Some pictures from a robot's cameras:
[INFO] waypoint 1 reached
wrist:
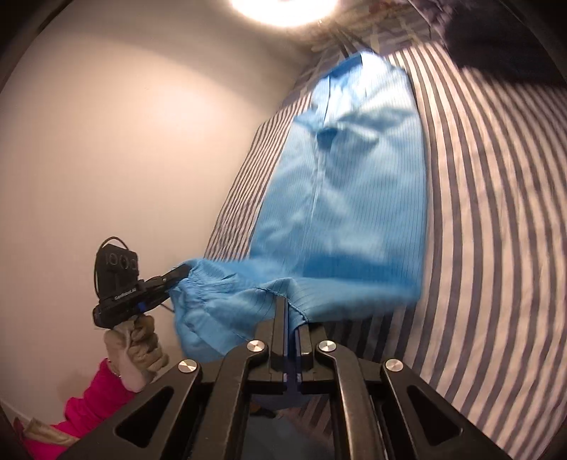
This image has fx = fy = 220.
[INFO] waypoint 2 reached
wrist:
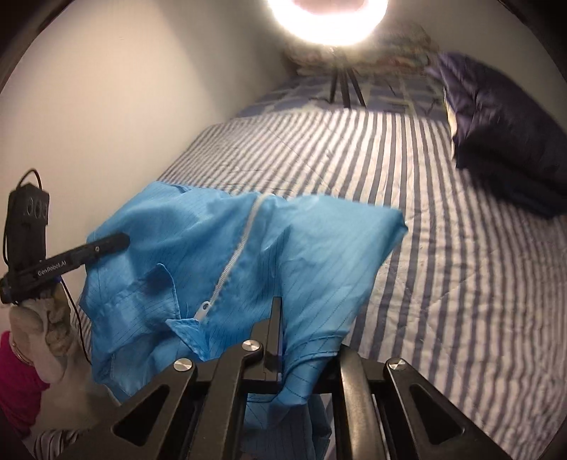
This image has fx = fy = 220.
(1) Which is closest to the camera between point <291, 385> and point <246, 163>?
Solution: point <291, 385>
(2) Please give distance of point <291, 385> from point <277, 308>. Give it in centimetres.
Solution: about 4.2 centimetres
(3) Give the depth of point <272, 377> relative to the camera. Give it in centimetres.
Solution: about 6.6 centimetres
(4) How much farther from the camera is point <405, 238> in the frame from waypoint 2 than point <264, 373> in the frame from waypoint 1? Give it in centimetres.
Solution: 18.5 centimetres
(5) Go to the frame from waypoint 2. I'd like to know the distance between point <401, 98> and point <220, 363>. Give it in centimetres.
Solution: about 86.2 centimetres
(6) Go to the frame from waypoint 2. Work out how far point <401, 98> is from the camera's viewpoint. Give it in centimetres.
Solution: about 56.9 centimetres
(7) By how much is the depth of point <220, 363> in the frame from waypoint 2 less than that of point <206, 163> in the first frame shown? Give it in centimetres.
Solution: 61.5 centimetres
